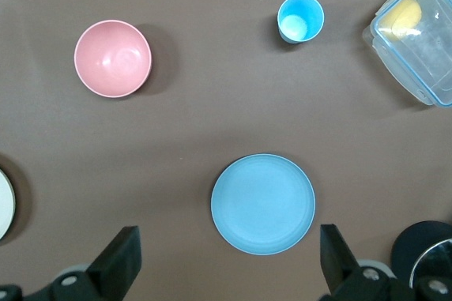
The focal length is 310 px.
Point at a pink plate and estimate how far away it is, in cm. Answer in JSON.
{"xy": [111, 53], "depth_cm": 57.4}
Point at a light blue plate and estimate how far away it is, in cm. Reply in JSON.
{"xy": [262, 199], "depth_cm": 60.1}
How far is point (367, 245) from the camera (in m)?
0.611
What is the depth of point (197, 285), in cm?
61.7
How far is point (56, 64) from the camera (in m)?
0.586
